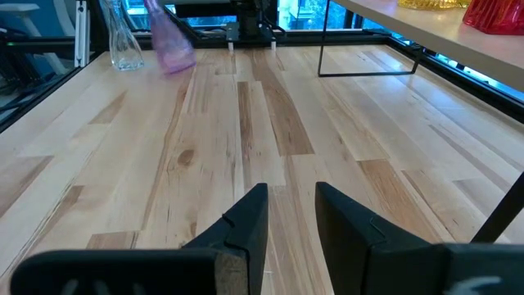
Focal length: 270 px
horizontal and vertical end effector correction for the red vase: 0.171 m to the right; 0.081 m up
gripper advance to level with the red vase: 0.140 m
